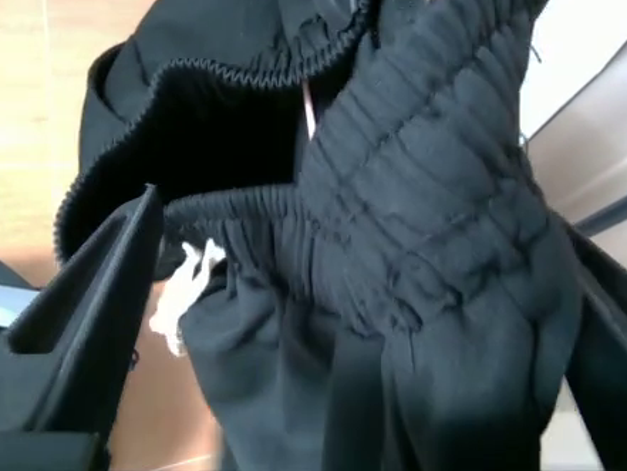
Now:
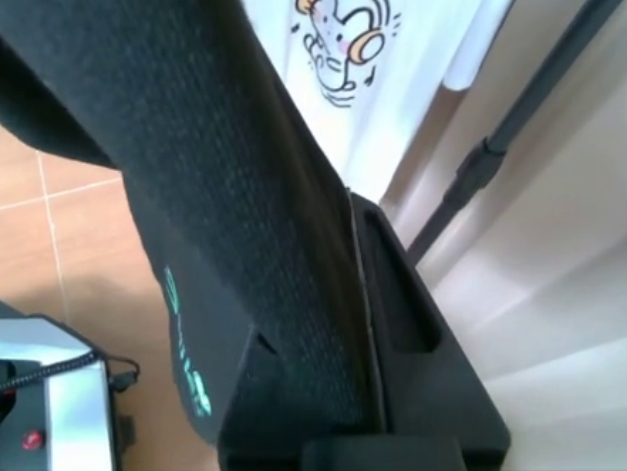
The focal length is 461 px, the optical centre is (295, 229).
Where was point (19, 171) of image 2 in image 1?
[25, 130]
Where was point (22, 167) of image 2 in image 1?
[29, 126]
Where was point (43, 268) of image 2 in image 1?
[39, 235]
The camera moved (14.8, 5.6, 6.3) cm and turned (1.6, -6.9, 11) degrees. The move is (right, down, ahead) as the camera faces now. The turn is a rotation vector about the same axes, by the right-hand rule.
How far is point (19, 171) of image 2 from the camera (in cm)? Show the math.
Match in image 1: (25, 130)
Lens distortion: small
With the camera's turn undone = (25, 130) rotated by (-1.6, 6.9, -11) degrees = (84, 194)
Disparity in x = 84 - 19 = 65 px
Pixels from centre = 84 - 295 = -211 px
Depth = (focal length × move right - pixels from centre × move ahead) / disparity = (461 × 14.8 - (-211) × 6.3) / 65 = (6822.8 - (-1329.3)) / 65 = 8152.1 / 65 = 125.4 cm
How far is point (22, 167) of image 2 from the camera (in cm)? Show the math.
Match in image 1: (29, 126)
Lens distortion: small
With the camera's turn undone = (29, 126) rotated by (-1.6, 6.9, -11) degrees = (87, 189)
Disparity in x = 87 - 22 = 65 px
Pixels from centre = 87 - 295 = -208 px
Depth = (focal length × move right - pixels from centre × move ahead) / disparity = (461 × 14.8 - (-208) × 6.3) / 65 = (6822.8 - (-1310.4)) / 65 = 8133.2 / 65 = 125.1 cm
